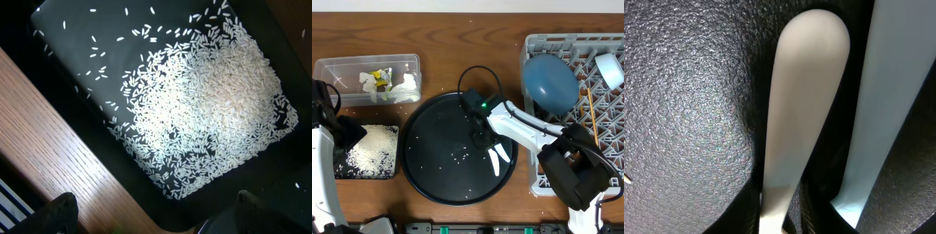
Lateral offset direction of the shallow black tray seen at (65, 96) relative to the TCP: left or right?
Left.
If I'm looking through this camera, how far away is the shallow black tray seen at (65, 96)?
Around 22.0 cm.
